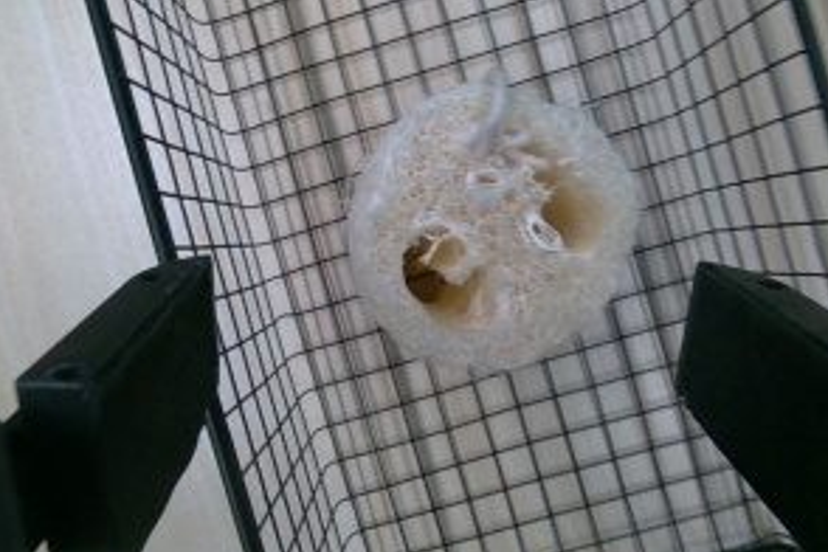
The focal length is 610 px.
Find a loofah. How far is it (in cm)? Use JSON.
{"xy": [491, 235], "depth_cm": 12.9}
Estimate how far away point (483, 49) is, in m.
0.21
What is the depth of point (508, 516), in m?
0.21
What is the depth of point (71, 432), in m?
0.06
